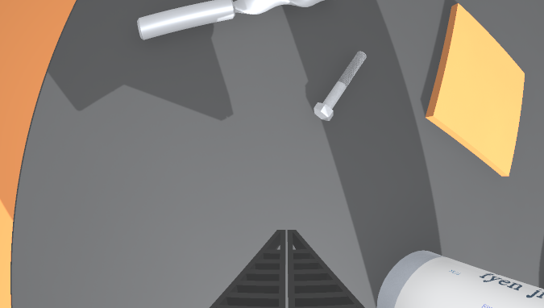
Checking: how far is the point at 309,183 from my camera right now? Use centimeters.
13.2 centimeters.

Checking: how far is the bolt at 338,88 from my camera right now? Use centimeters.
12.9 centimeters.

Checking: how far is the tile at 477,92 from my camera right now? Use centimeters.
15.3 centimeters.

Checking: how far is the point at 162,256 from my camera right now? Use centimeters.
11.6 centimeters.

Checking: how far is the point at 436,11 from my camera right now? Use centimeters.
15.4 centimeters.

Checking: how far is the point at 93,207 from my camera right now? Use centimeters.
10.9 centimeters.

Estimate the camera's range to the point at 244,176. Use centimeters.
12.5 centimeters.

